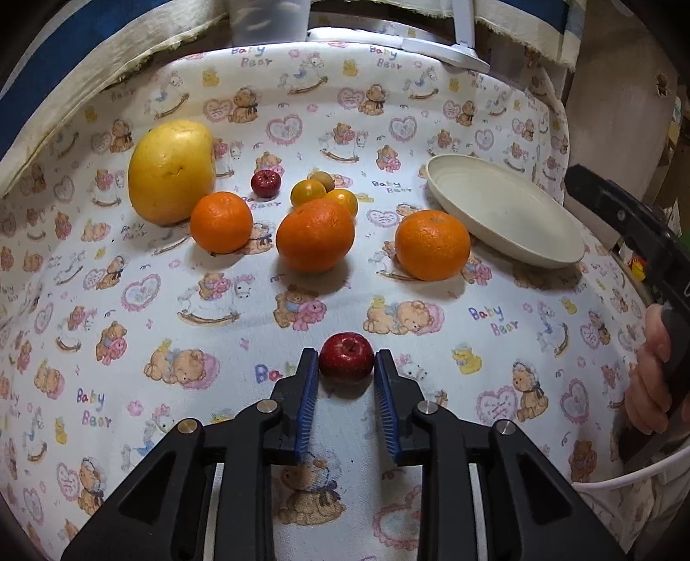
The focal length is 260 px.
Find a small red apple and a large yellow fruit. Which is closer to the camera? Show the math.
Small red apple: pixel (346, 357), depth ≈ 11.1 cm
Large yellow fruit: pixel (171, 172), depth ≈ 14.7 cm
Compare the depths: 11.1 < 14.7
Closer to the camera: small red apple
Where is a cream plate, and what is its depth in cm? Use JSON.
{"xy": [509, 213], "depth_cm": 24.3}
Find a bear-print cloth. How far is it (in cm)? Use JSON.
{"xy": [128, 332], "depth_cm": 12.9}
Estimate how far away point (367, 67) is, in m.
0.195
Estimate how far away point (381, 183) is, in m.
0.259
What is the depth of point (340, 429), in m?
0.111
